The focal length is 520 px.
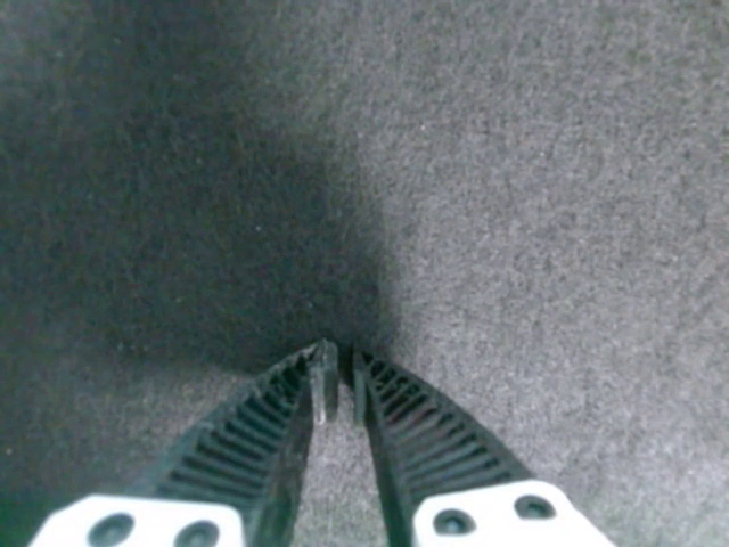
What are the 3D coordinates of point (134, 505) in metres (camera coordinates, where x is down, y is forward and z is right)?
(0.032, 0.070, -0.030)

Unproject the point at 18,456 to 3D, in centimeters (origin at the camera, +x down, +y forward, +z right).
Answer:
(5.1, 13.9, -9.1)

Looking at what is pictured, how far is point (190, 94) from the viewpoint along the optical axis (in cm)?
12.3

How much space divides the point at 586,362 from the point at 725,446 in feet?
0.13

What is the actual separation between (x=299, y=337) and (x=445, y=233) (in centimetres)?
4.5

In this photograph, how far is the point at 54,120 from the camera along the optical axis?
0.13 metres

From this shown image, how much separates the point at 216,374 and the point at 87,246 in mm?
45

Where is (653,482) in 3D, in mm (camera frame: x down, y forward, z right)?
(54, 130, 74)

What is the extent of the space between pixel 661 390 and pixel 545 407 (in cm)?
2.9

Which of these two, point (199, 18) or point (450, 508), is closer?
point (450, 508)

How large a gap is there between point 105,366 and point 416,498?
0.09 m

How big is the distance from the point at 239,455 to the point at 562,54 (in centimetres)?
10.9

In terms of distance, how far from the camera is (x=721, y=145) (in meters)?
0.12

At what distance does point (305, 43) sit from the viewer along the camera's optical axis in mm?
121

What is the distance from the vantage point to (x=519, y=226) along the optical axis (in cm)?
12.4

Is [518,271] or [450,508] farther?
[518,271]

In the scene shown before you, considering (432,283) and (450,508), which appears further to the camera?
(432,283)

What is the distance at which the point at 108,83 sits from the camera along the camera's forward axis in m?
0.12

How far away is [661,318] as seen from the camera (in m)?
0.13

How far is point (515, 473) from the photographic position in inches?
3.20

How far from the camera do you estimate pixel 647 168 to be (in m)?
0.12
